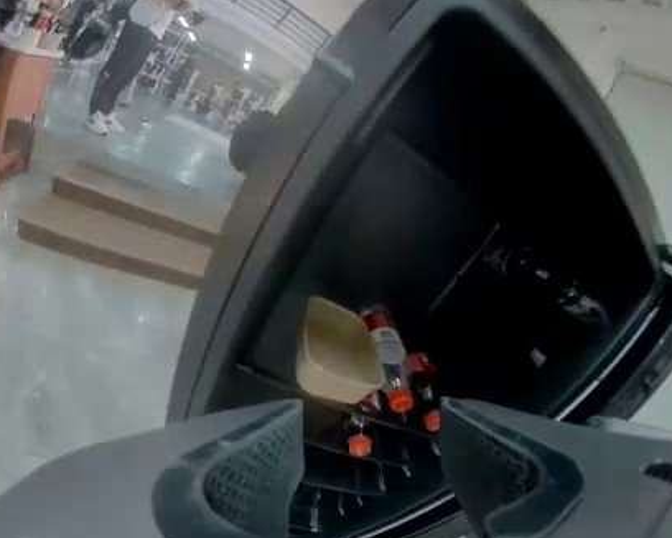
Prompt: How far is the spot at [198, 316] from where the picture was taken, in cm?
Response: 17.9

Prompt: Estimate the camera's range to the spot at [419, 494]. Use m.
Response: 0.301

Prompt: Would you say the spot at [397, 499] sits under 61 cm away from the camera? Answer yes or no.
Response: yes

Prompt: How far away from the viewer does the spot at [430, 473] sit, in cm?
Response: 30.2

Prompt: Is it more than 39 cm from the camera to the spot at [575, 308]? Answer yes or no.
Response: no

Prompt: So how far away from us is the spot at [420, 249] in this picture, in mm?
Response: 474

